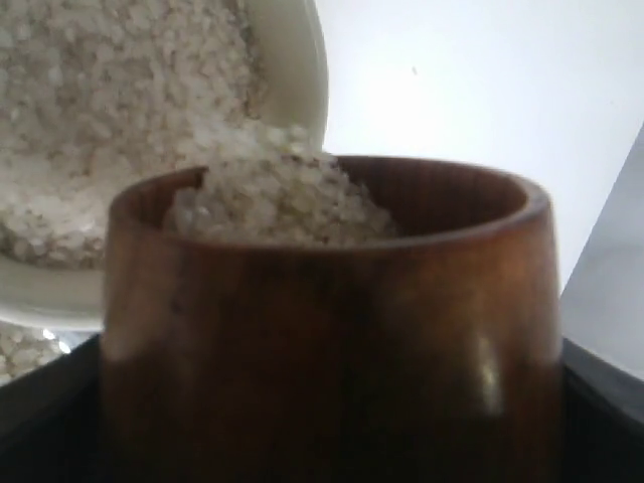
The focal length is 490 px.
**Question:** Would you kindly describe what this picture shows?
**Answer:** A glossy brown cup-like container holding pale grains is seen up close, beside a white container that also holds pale grains, with a white surface behind them.

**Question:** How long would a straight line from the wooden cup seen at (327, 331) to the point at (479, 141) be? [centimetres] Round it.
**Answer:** 30 cm.

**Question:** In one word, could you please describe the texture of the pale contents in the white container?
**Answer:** Grainy

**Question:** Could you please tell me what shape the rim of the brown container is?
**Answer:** Round

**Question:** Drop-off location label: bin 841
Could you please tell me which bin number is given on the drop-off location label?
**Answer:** The drop-off location label gives bin 841.

